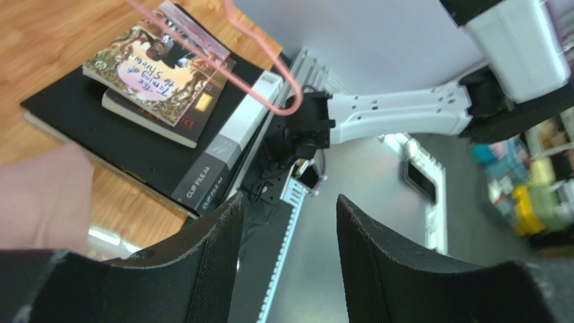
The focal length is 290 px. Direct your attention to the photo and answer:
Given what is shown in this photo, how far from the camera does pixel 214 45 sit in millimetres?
505

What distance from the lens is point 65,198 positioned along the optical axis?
238 millimetres

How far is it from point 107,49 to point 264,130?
261mm

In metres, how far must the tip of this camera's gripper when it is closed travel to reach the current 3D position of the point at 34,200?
0.206

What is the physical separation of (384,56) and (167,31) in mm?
461

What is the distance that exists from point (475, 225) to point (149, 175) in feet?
10.017

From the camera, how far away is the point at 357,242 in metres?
0.100

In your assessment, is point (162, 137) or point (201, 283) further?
point (162, 137)

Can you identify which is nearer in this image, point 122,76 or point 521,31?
point 521,31

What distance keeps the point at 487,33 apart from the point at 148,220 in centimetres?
43.2

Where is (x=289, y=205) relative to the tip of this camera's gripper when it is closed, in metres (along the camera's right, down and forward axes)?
(-0.002, 0.053, 0.362)

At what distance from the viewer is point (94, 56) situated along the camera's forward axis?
14.62 inches

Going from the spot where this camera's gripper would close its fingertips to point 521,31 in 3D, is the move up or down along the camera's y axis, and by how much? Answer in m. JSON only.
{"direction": "up", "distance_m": 0.145}

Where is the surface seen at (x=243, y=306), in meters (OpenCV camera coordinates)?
(-0.066, 0.196, 0.402)

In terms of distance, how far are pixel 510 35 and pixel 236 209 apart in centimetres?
31.5

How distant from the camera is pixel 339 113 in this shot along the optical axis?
0.414 m

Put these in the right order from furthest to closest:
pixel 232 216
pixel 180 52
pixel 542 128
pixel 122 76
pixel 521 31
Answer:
pixel 542 128, pixel 180 52, pixel 122 76, pixel 521 31, pixel 232 216

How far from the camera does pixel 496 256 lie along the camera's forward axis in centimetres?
272.3

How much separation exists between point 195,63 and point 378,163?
478mm

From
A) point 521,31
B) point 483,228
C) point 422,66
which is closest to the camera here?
point 521,31

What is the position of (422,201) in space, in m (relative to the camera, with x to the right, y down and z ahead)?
(0.355, 0.100, 0.781)

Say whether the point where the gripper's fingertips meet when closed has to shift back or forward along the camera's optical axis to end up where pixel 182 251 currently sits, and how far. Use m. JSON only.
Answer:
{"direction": "back", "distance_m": 0.073}

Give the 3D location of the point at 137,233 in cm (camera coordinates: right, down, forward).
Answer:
(-19.2, 8.7, 36.1)

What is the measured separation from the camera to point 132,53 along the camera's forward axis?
40.4 centimetres

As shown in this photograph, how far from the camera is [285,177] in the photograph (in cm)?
52.4

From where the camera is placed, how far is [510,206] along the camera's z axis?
3.274 meters

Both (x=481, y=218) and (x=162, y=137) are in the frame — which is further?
(x=481, y=218)
